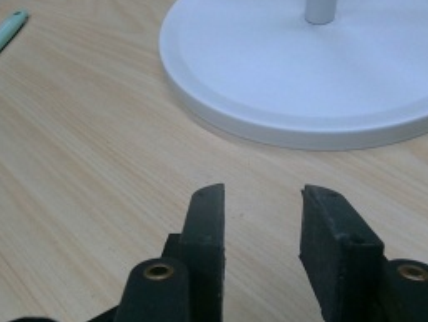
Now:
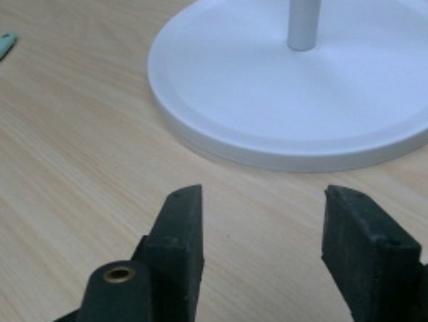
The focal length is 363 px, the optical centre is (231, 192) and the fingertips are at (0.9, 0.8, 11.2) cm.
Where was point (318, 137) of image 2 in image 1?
[336, 114]
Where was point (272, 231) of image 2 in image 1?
[286, 210]
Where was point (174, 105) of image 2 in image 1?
[186, 82]
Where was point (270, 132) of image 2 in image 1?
[285, 109]
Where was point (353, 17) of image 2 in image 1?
out of view
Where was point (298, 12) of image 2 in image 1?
out of view
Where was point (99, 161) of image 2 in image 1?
[109, 138]
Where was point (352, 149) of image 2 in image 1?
[372, 126]
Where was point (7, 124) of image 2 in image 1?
[18, 102]
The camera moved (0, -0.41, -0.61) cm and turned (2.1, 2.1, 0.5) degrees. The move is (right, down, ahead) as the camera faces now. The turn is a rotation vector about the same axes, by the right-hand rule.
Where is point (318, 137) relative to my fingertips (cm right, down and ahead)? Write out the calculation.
In image 1: (336, 114)
Lens distortion: small
Corrected for the turn = (336, 114) rotated by (-2.1, -2.1, -0.5) degrees = (320, 128)
Shift in y = 128 − 137 = -9 px, too small to triangulate
Estimated depth ≈ 18.7 cm
Right of the camera = (x − centre x) × depth ÷ focal length = (318 − 231) × 18.7 ÷ 363 = 4.5 cm
Down from the camera = (y − centre y) × depth ÷ focal length = (137 − 192) × 18.7 ÷ 363 = -2.8 cm
Offset = (right, down, depth) − fingertips = (4.5, -2.8, 18.7) − (0.9, 0.8, 11.2) = (3.6, -3.6, 7.5) cm
Would the fingertips close on that exact spot? no
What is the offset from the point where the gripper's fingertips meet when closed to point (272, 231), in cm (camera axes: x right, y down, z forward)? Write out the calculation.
In image 1: (286, 210)
Lens distortion: small
Corrected for the turn = (286, 210) rotated by (-2.1, -2.1, -0.5) degrees = (273, 223)
Shift in y = 223 − 231 = -8 px, too small to triangulate
Estimated depth ≈ 16.9 cm
Right of the camera = (x − centre x) × depth ÷ focal length = (272 − 231) × 16.9 ÷ 363 = 1.9 cm
Down from the camera = (y − centre y) × depth ÷ focal length = (231 − 192) × 16.9 ÷ 363 = 1.8 cm
Offset = (right, down, depth) − fingertips = (1.9, 1.8, 16.9) − (0.9, 0.8, 11.2) = (1.0, 1.0, 5.7) cm
Would the fingertips close on that exact spot? no
